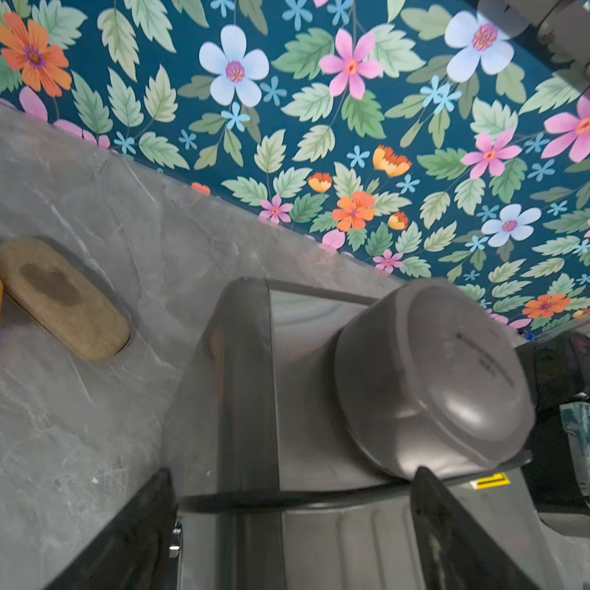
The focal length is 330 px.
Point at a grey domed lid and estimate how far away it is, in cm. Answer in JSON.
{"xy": [464, 373], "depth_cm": 11.7}
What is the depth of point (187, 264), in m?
0.47
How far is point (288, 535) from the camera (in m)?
0.11
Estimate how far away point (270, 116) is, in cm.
47.7
